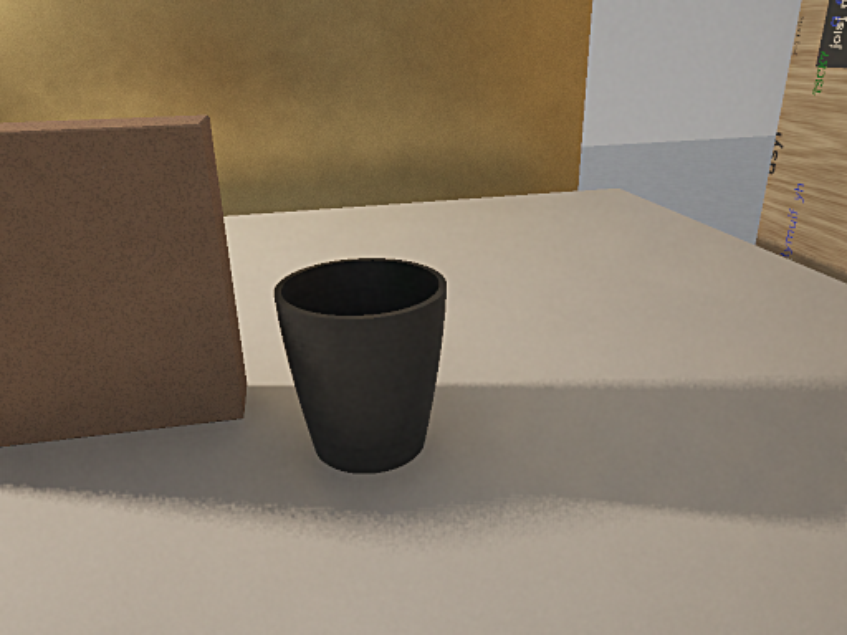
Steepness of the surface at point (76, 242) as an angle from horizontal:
90°
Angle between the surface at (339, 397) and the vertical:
8°
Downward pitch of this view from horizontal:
23°
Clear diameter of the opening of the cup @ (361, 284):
2 in
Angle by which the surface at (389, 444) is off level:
80°
